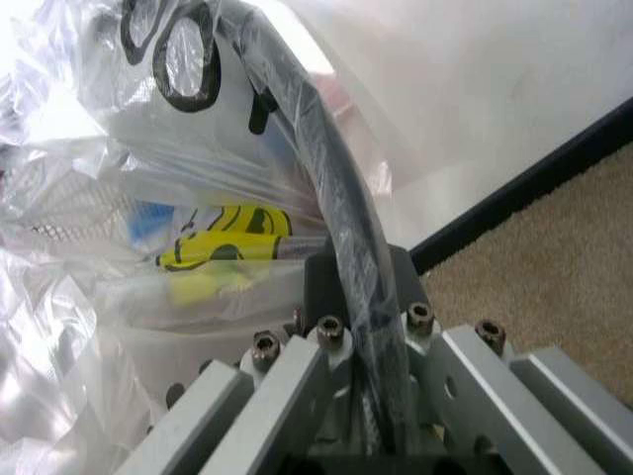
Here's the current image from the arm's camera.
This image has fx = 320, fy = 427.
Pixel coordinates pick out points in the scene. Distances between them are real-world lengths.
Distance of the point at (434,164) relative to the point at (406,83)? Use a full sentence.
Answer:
As the crow flies, the point at (406,83) to the point at (434,164) is 10.7 cm.
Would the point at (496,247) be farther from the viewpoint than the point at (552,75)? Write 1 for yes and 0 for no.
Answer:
1
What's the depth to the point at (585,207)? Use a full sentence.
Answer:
From the viewpoint of this photo, the point at (585,207) is 44.4 cm away.
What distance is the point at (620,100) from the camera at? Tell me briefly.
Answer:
The point at (620,100) sits 42.0 cm from the camera.
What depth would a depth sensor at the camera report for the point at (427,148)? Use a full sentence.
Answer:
The point at (427,148) has a depth from the camera of 45.5 cm.
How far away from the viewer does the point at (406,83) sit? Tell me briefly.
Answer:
The scene depth at the point at (406,83) is 40.9 cm.
